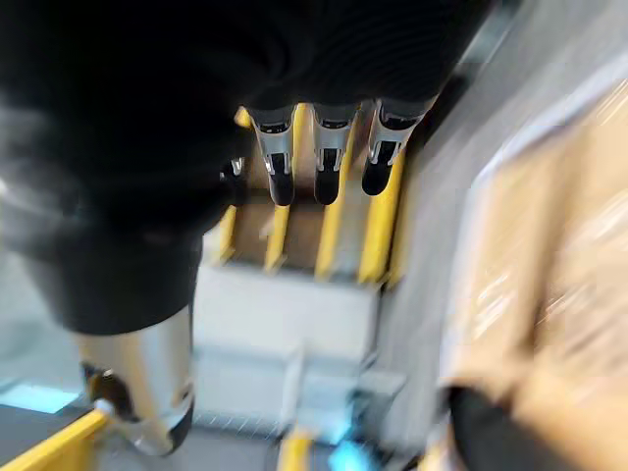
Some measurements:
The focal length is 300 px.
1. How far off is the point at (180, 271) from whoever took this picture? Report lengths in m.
approximately 0.073 metres
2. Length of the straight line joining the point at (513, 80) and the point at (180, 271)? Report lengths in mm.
approximately 1368 millimetres
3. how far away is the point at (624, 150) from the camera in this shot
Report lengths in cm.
approximately 21.2 centimetres
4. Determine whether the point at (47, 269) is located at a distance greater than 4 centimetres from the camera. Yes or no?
yes
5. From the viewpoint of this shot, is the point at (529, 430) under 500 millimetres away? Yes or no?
yes
